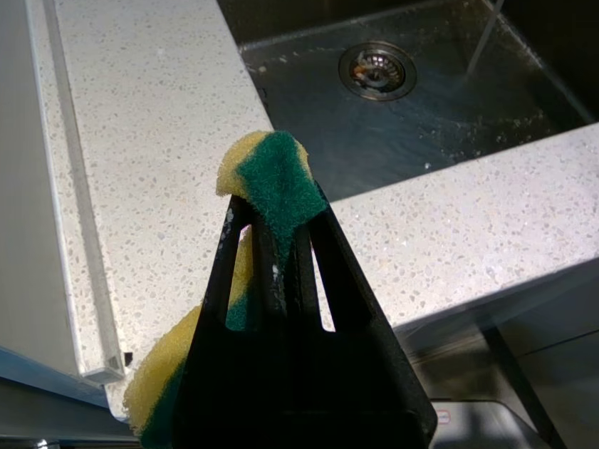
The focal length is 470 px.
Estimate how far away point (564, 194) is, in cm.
33.4
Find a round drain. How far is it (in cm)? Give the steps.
Position in the image: (378, 74)
Edge pixels: (339, 71), (415, 71)
Size in pixels = 415 − 339 = 76 px
Real size ≈ 11.3 cm
Distance from the camera = focal length × real size ÷ size in pixels = 470 × 11.3 ÷ 76 = 69.9 cm
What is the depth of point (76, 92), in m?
0.408
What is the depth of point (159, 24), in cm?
45.0
